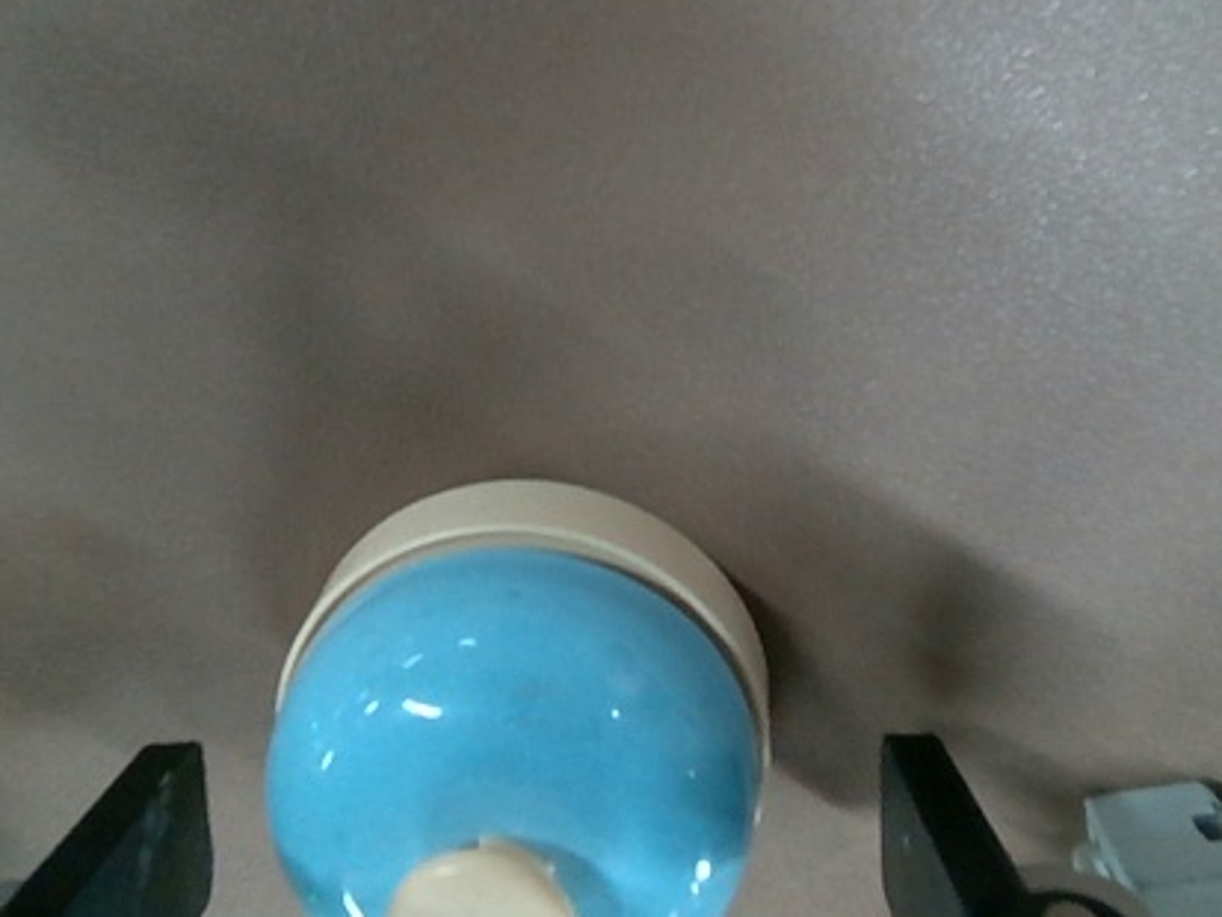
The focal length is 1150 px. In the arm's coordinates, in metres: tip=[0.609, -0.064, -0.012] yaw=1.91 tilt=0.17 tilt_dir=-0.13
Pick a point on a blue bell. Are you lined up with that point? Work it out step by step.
Blue bell: pixel (516, 785)
Where the gripper would land: (544, 758)
Offset right in the picture ≈ 0.003 m
Offset up in the picture ≈ 0.027 m (measured in the arm's xy plane; from this camera angle, the point appears below the landing spot)
Picture right, in the arm's axes = (cos(yaw), sin(yaw)) = (cos(1.91), sin(1.91)) = (-0.333, 0.943)
Picture up, in the arm's axes = (-sin(yaw), cos(yaw)) = (-0.943, -0.333)
Move = offset right × picture right + offset up × picture up = 0.003 × (-0.333, 0.943) + 0.027 × (-0.943, -0.333) = (-0.026, -0.006) m
Goal = tip + move = (0.609, -0.064) + (-0.026, -0.006) = (0.583, -0.070) m
Length of the move = √((-0.026)² + (-0.006)²) = 0.027 m
Lined up (within 0.02 m)? 0.027 ≥ 0.02, so no
